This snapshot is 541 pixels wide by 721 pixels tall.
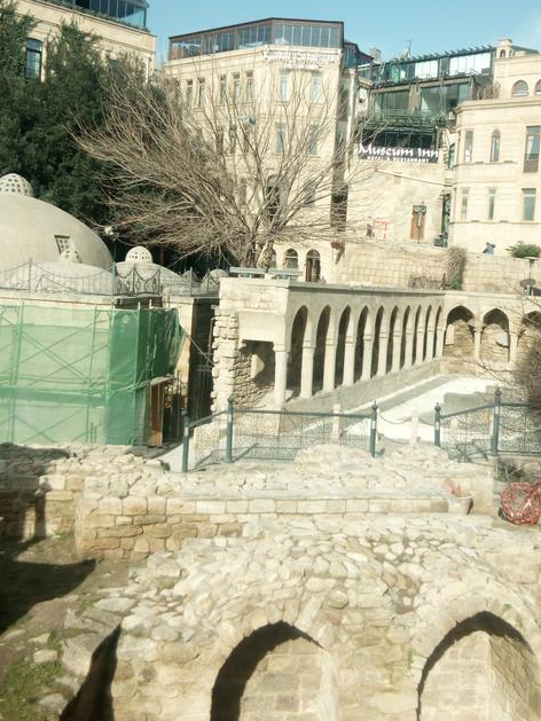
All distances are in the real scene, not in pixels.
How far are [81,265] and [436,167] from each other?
27904 mm

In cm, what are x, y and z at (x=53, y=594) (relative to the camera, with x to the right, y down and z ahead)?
(-264, 283, 913)

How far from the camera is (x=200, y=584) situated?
826 centimetres

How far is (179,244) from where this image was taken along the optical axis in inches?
1054

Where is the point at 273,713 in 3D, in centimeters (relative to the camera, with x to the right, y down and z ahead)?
(5, 427, 903)

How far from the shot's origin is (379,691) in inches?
311

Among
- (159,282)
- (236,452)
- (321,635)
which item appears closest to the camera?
(321,635)

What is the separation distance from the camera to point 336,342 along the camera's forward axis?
2025cm

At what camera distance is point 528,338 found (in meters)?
28.4

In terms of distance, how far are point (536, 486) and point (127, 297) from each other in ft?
32.2

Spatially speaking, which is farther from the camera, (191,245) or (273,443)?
(191,245)

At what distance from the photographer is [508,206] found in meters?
33.2

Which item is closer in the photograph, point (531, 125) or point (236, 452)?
point (236, 452)

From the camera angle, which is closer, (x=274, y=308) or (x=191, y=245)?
(x=274, y=308)

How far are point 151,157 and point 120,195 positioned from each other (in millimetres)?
3995

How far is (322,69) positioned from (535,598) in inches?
1166

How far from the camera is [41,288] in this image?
1654 cm

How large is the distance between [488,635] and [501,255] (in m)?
26.4

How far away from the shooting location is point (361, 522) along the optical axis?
31.7 ft

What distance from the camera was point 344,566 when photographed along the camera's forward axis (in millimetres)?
8271

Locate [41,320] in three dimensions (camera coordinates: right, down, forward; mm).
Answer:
(-4884, -882, 15500)

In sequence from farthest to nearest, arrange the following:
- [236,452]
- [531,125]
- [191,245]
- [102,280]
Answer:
[531,125]
[191,245]
[102,280]
[236,452]

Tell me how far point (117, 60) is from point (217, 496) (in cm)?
2637
